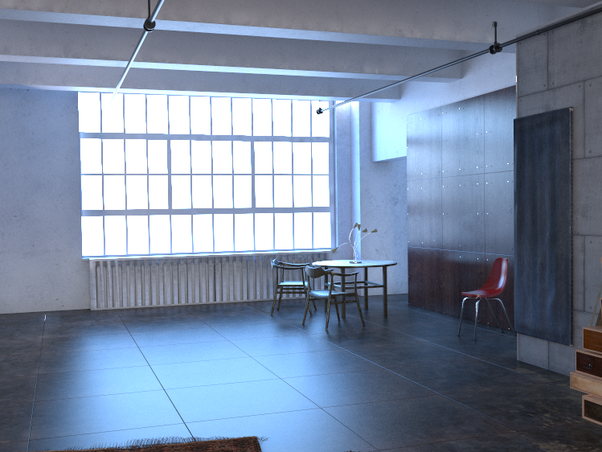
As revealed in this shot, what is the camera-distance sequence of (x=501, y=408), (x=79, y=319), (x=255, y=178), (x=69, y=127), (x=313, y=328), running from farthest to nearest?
(x=255, y=178) > (x=69, y=127) > (x=79, y=319) > (x=313, y=328) > (x=501, y=408)

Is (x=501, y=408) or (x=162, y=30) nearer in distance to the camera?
(x=501, y=408)

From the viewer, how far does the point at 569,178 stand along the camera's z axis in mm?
6585

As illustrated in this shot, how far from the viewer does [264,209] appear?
1317cm

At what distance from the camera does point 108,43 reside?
28.5 ft

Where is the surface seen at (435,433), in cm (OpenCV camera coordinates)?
(95, 147, 501)

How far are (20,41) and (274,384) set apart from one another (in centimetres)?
508

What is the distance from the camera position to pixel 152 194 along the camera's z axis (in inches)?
492

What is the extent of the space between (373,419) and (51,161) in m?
8.39

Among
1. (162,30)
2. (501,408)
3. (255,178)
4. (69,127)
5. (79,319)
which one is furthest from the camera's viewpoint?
(255,178)

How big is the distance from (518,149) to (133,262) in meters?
7.12

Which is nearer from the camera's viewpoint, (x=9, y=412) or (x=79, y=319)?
(x=9, y=412)

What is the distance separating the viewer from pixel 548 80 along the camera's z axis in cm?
689

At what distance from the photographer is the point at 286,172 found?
13.3 metres

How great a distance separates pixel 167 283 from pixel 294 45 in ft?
16.2

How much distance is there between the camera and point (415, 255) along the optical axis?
11677 mm

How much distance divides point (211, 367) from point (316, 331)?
7.71ft

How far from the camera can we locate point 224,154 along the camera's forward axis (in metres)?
12.9

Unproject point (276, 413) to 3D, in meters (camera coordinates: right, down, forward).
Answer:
(-0.19, 1.48, 5.58)

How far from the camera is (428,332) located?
9.19 meters

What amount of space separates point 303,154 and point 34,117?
15.6 feet

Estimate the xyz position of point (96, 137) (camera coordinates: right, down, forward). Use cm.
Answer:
(-350, -152, 1218)

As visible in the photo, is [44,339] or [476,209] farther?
[476,209]
